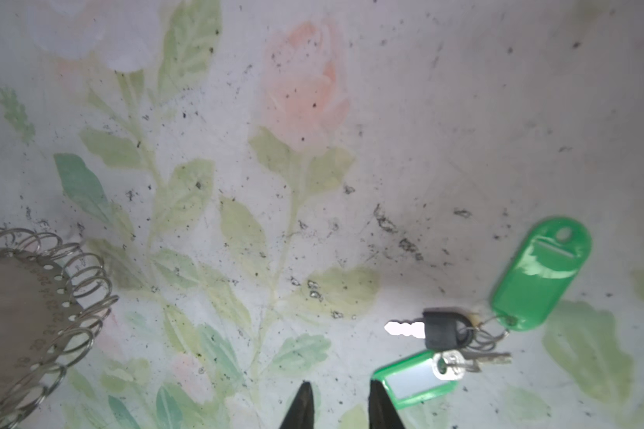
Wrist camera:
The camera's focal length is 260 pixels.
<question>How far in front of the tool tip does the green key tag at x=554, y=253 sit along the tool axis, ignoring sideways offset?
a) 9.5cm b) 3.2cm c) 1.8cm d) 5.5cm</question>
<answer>b</answer>
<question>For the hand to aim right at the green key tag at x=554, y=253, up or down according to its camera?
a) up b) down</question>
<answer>a</answer>
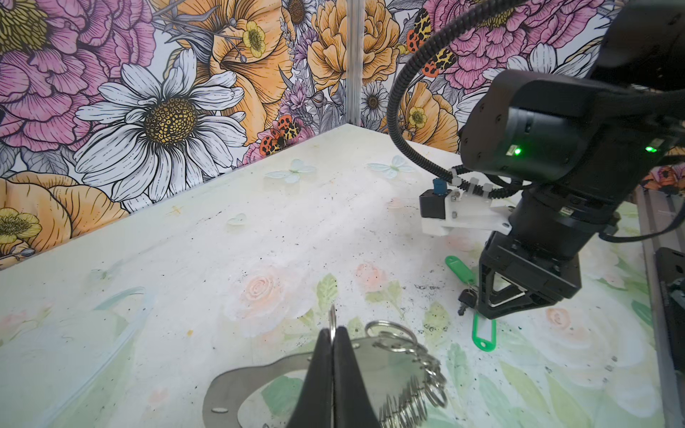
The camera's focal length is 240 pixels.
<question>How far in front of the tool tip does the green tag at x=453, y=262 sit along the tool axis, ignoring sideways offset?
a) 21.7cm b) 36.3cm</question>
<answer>a</answer>
